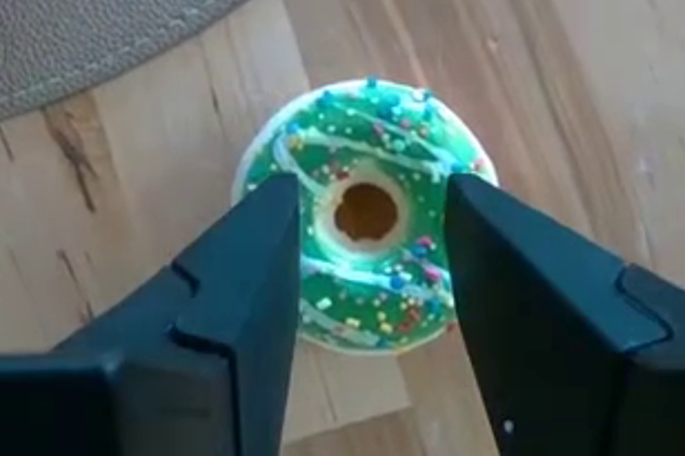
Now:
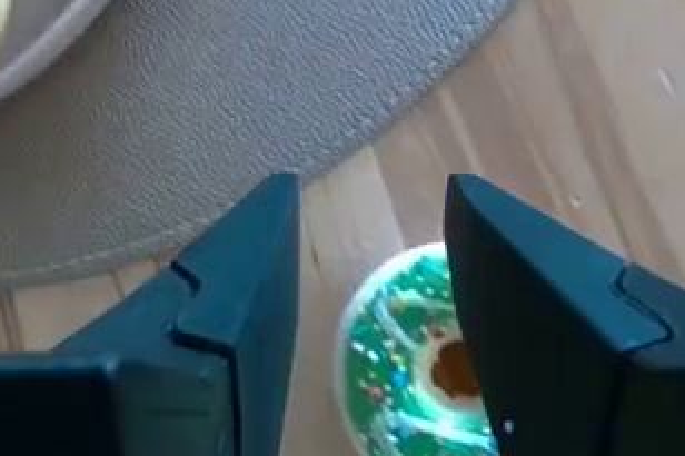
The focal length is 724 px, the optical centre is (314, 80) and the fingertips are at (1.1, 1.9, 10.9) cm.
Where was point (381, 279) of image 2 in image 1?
[281, 119]
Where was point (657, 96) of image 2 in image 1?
out of view
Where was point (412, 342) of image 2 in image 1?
[312, 182]
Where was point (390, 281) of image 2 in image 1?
[290, 119]
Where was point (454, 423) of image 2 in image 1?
[355, 265]
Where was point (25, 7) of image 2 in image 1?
out of view
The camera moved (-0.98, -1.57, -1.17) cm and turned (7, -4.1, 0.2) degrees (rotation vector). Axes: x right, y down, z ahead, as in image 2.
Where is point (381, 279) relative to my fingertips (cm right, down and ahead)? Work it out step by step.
In image 1: (281, 119)
Lens distortion: small
With the camera's turn undone = (281, 119) rotated by (-7, 4.1, -0.2) degrees = (333, 209)
Disparity in y = 209 - 279 = -70 px
Pixels from centre = 209 - 80 = 129 px
Depth = (focal length * move down - pixels from centre * move ahead) / disparity = (724 * (-1.57) - 129 * (-1.17)) / (-70) = (-1136.68 - (-150.93)) / (-70) = -985.75 / (-70) = 14.1 cm
Right of the camera = (x - centre x) * depth / focal length = (381 - 314) * 14.1 / 724 = 1.3 cm
Down from the camera = (y - centre y) * depth / focal length = (279 - 80) * 14.1 / 724 = 3.9 cm
From the fingertips = (right, down, depth) - fingertips = (1.3, 3.9, 14.1) - (1.1, 1.9, 10.9) = (0.2, 2.0, 3.2) cm
Between the fingers? no
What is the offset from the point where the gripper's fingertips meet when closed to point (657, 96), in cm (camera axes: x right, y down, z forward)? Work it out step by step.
In image 1: out of view, so can't triangulate
Depth ≈ 15.2 cm
Right of the camera = (x - centre x) * depth / focal length = (657 - 314) * 15.2 / 724 = 7.2 cm
Down from the camera = (y - centre y) * depth / focal length = (96 - 80) * 15.2 / 724 = 0.3 cm
From the fingertips = (right, down, depth) - fingertips = (7.2, 0.3, 15.2) - (1.1, 1.9, 10.9) = (6.1, -1.6, 4.3) cm
Between the fingers? no
